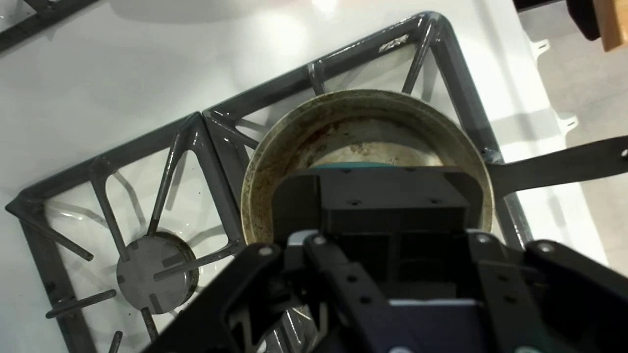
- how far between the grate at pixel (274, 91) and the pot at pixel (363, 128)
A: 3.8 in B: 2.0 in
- A
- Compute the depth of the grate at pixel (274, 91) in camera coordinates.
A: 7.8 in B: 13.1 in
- B
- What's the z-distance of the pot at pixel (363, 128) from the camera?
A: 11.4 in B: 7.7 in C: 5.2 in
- A
